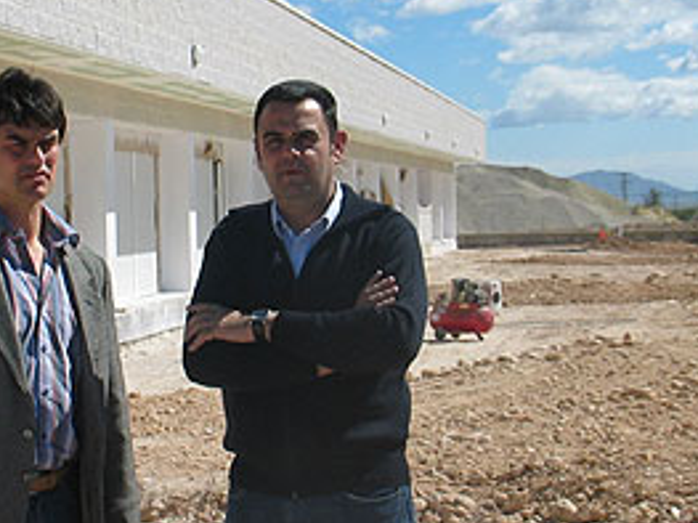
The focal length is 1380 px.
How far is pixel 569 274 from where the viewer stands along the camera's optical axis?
1384 inches

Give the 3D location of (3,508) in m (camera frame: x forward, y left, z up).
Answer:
(2.97, 0.76, -0.54)

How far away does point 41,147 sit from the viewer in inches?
126

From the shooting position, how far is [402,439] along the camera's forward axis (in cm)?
342

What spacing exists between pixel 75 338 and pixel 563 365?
12228 millimetres

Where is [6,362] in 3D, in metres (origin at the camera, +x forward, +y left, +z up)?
(3.01, 0.76, -0.22)

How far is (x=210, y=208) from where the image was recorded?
2351 centimetres

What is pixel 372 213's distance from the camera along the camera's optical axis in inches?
142

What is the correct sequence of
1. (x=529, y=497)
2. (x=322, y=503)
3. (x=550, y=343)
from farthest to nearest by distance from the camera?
1. (x=550, y=343)
2. (x=529, y=497)
3. (x=322, y=503)

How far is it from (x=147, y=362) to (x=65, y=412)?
13287 mm

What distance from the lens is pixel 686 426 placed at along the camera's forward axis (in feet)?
35.5

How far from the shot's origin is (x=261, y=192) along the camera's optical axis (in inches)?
1040

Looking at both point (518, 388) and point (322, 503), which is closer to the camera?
point (322, 503)

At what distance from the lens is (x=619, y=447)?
394 inches

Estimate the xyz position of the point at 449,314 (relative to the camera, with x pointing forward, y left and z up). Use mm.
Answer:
(18886, -1350, -716)

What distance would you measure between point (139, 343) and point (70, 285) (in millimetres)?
15299

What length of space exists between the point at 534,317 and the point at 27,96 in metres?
19.9

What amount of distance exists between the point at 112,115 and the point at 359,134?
1654 cm

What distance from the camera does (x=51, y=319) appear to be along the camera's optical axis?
10.6ft

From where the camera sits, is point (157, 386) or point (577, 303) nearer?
point (157, 386)

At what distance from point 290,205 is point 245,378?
0.48 metres

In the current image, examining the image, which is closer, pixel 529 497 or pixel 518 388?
pixel 529 497

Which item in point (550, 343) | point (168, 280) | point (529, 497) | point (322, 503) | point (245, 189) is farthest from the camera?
point (245, 189)
